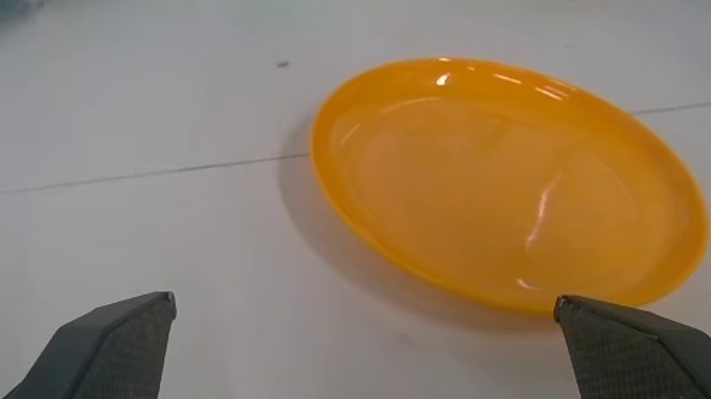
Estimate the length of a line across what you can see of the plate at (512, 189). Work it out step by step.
Physical size ≈ 19.2 cm
Endpoints: (313, 123), (704, 254)
Size in pixels = sqrt((704 - 313)^2 + (254 - 123)^2) = 412 px
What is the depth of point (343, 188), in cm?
26.5
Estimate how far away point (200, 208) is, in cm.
26.8
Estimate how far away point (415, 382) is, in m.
0.214
